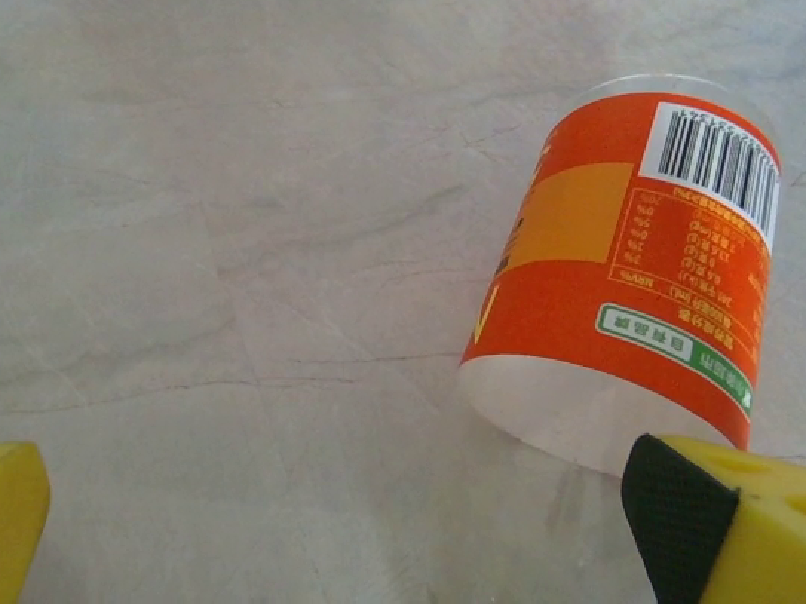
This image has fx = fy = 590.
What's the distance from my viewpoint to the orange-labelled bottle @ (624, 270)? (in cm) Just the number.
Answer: 11.5
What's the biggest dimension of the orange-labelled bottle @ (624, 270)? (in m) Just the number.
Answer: 0.099
